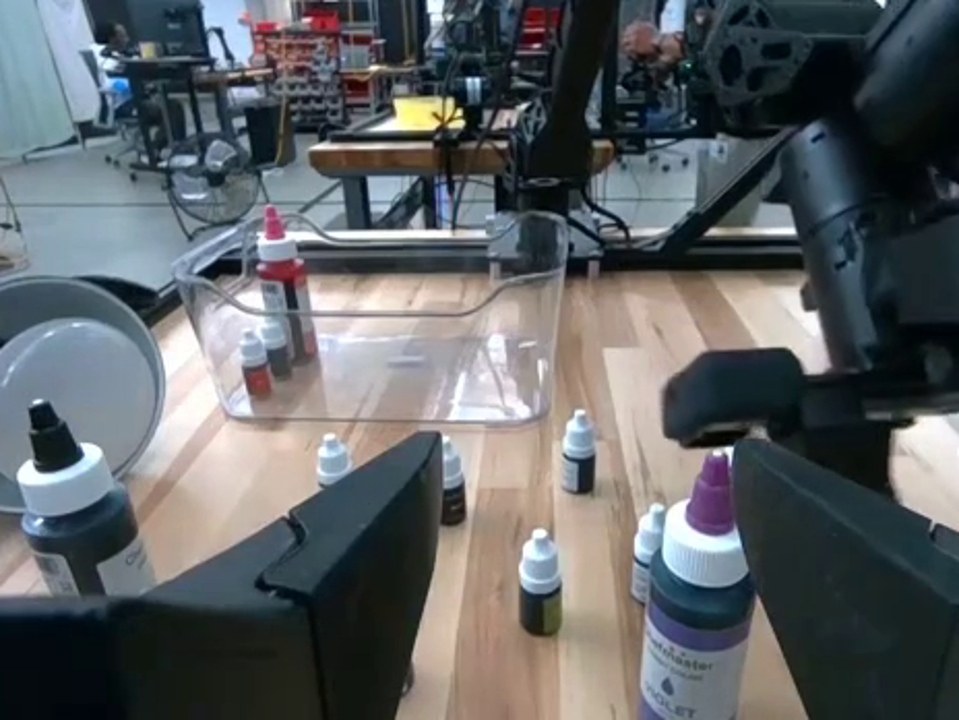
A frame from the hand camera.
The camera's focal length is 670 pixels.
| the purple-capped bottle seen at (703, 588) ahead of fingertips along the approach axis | 0.052 metres |
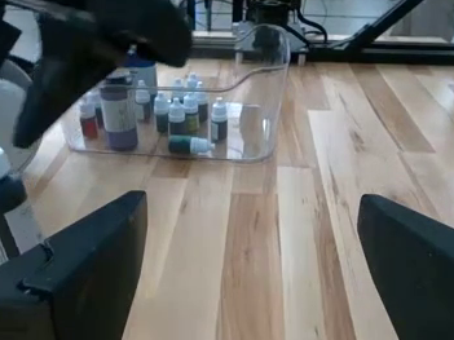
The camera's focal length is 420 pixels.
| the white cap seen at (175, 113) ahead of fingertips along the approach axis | 0.306 metres |
